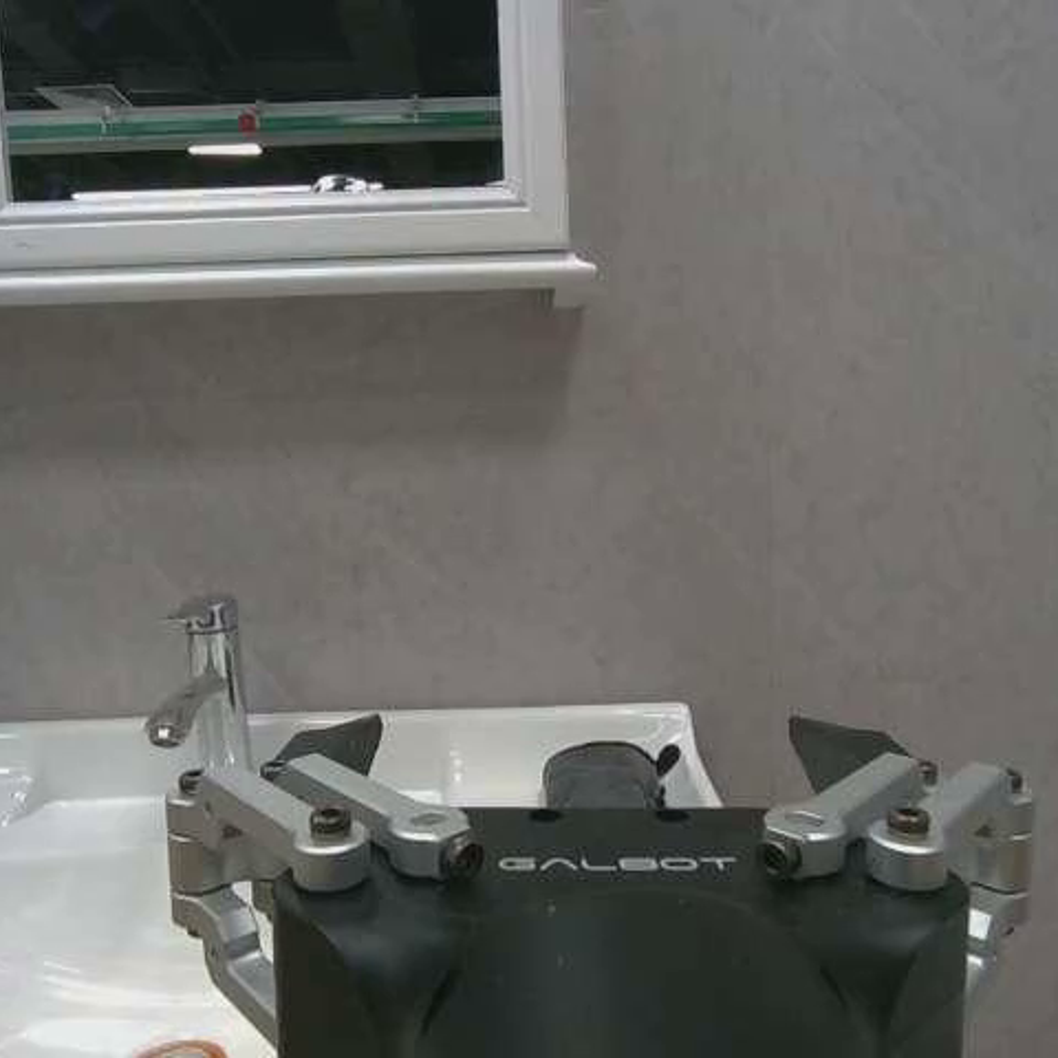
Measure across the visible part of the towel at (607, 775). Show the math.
Physical size ≈ 9.9 cm
Edges: (543, 775), (664, 775)
Apparent size = 664 - 543 = 121 px
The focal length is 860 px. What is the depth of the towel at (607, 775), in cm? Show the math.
Distance = focal length * physical size / apparent size = 860 * 9.9 / 121 = 70.4 cm
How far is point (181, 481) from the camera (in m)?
0.78
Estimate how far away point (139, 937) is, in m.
0.67
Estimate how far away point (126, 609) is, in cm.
78.9
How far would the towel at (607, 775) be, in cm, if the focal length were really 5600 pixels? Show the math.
Distance = focal length * physical size / apparent size = 5600 * 9.9 / 121 = 458.2 cm
